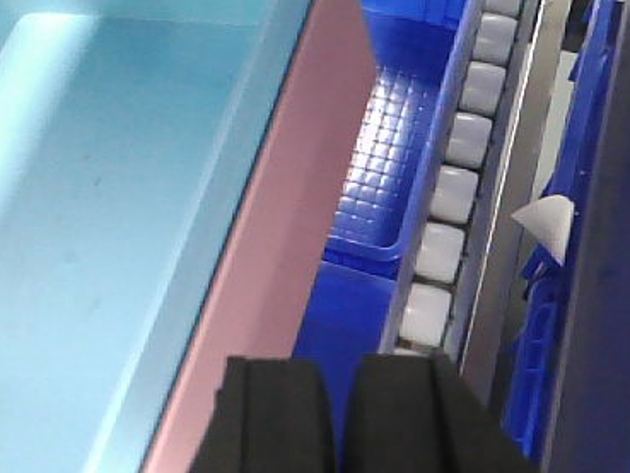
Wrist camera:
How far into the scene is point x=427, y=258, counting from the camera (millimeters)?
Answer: About 437 mm
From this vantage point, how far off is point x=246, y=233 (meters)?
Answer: About 0.302 m
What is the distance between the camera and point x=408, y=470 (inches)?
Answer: About 3.7 in
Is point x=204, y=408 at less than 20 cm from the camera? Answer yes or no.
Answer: No
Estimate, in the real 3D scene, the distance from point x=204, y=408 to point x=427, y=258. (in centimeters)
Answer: About 17.8 cm
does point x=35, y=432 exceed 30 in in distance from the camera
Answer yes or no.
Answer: No
